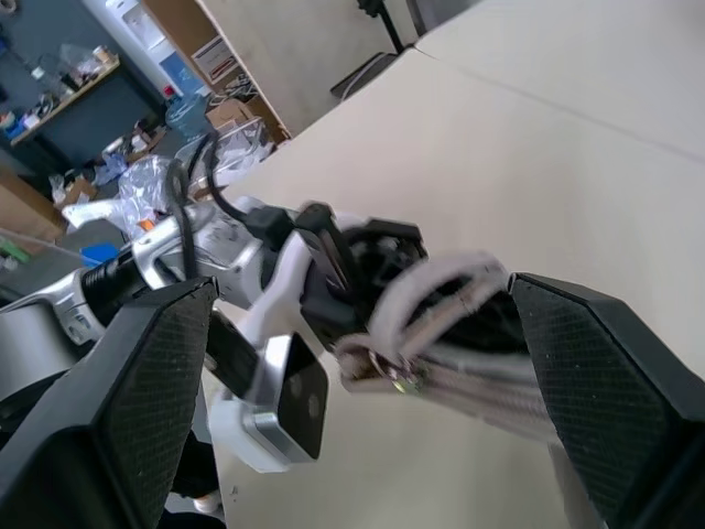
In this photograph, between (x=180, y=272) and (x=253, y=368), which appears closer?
(x=253, y=368)

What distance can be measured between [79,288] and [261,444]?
203 mm

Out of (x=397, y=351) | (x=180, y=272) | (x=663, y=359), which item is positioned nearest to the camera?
(x=663, y=359)

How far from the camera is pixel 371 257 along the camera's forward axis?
7.99 inches

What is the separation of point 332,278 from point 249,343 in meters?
0.04

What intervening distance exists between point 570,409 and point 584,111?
1.224 ft

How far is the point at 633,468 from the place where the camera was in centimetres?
6.3

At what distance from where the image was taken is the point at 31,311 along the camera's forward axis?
28.6 cm

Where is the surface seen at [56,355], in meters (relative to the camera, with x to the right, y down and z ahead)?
(-0.189, 0.061, 0.281)

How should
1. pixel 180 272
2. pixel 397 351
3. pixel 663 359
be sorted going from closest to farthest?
pixel 663 359 → pixel 397 351 → pixel 180 272

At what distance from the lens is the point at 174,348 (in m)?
0.08

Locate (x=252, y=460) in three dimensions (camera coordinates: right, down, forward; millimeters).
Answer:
(-35, 75, 163)

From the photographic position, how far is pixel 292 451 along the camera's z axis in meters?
0.16

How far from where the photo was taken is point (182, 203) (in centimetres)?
24.9

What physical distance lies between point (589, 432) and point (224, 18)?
40.55 inches

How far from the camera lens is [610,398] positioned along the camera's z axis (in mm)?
67

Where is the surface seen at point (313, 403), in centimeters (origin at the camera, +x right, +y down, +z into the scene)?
(-1.3, 5.8, 17.6)

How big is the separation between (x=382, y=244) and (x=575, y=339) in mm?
135

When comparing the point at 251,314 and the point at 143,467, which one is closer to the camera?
the point at 143,467

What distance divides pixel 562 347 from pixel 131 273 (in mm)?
269

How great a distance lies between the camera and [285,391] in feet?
0.52

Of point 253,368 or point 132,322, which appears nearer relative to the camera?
point 132,322

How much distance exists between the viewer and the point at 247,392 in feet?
0.53
